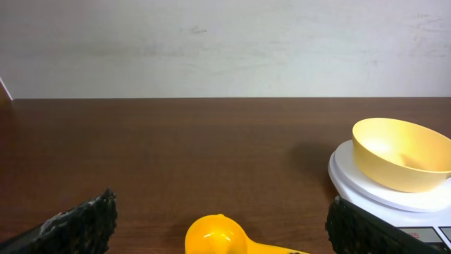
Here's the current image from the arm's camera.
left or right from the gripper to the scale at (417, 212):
right
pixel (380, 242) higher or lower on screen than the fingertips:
lower
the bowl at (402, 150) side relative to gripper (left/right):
right
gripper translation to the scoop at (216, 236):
1 centimetre to the left / 14 centimetres down / 10 centimetres forward
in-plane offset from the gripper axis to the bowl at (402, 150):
26 centimetres right / 10 centimetres down
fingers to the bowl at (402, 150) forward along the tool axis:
21 centimetres
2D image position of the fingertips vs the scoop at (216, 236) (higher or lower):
higher
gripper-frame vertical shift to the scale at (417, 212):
13 centimetres down
